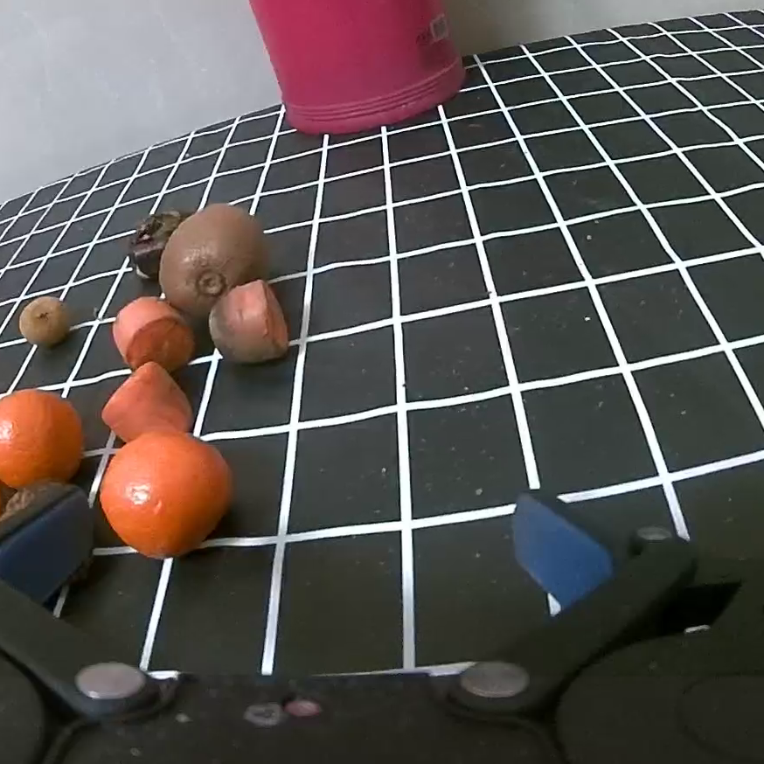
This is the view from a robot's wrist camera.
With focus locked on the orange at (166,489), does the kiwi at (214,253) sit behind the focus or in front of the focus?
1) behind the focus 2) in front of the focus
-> 1
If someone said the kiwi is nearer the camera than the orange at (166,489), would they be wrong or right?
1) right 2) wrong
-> 2
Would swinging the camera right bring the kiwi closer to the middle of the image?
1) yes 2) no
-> 2
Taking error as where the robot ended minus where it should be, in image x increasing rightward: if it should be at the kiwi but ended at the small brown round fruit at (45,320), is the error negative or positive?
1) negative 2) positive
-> 1
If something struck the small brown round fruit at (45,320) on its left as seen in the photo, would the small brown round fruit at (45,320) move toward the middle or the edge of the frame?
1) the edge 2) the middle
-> 2
